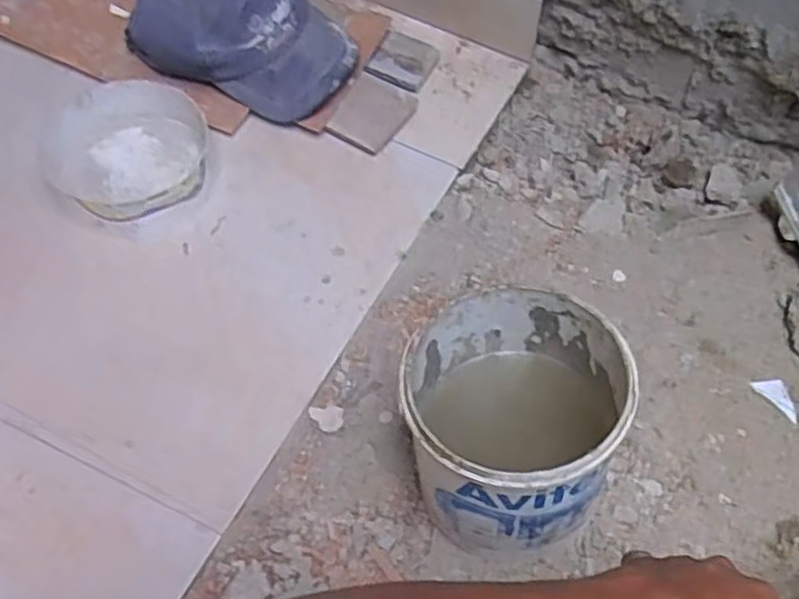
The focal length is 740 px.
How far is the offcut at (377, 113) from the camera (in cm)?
92.3
